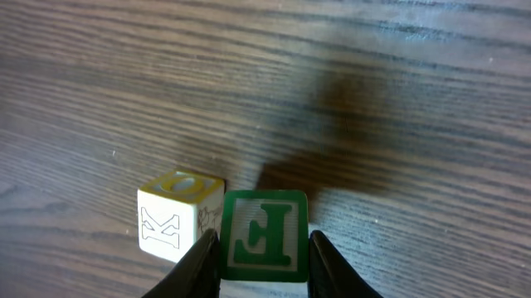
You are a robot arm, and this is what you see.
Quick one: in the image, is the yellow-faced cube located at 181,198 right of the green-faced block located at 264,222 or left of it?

left

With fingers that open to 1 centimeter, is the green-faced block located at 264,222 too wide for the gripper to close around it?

yes

